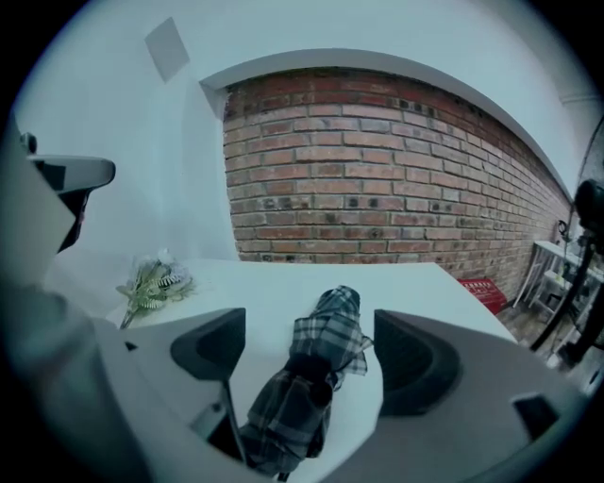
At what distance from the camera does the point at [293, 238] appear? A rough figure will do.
58 cm.
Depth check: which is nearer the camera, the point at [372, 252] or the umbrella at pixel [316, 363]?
The umbrella at pixel [316, 363].
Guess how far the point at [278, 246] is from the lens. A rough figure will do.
60 cm.
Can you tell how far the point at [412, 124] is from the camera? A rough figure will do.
39 cm.
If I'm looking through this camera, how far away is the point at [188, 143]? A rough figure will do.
33 cm.
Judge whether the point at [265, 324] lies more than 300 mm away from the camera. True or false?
False.
